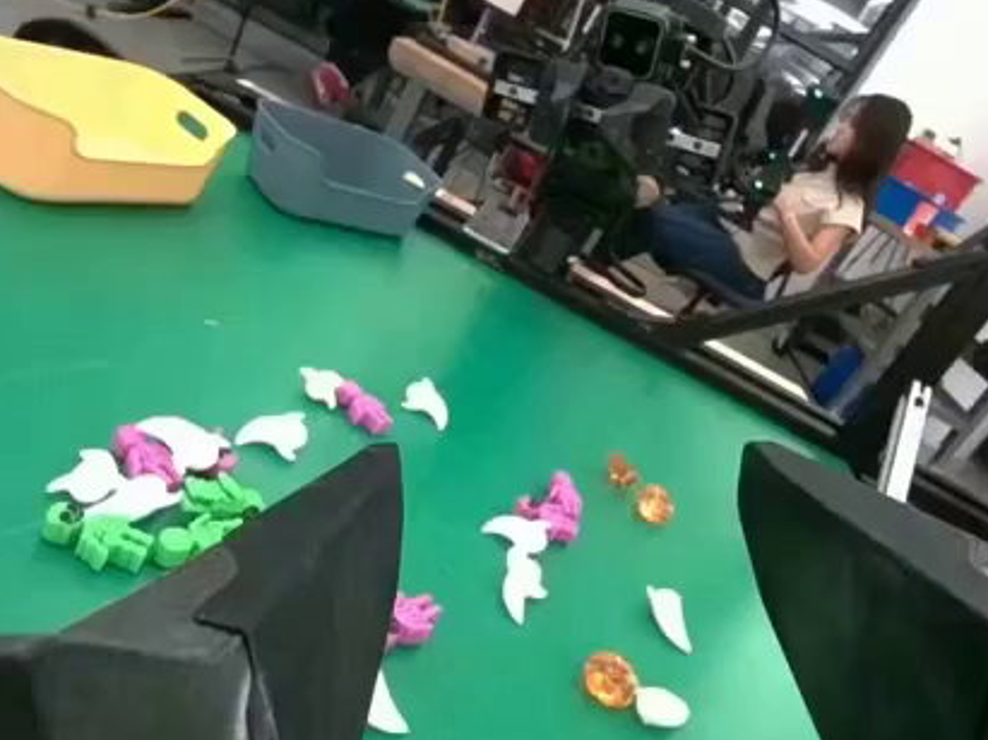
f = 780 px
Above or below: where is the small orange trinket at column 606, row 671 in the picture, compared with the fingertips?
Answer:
Below.
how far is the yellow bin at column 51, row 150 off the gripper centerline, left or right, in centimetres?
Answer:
Left 26.4 cm.
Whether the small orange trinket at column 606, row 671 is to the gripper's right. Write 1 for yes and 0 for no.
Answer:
1
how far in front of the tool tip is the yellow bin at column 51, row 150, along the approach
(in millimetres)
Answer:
About 349 mm.
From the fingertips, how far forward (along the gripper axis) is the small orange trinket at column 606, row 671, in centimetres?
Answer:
About 17.3 cm.
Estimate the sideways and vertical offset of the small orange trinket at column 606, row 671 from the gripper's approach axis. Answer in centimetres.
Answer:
Right 3.6 cm, down 19.3 cm.
